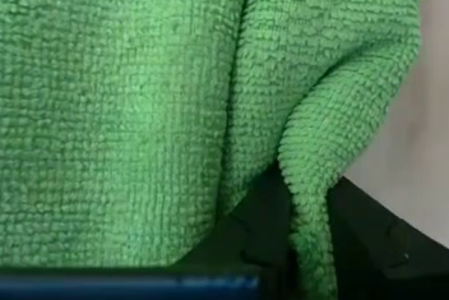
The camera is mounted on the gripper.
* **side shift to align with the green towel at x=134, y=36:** 0.04 m to the left
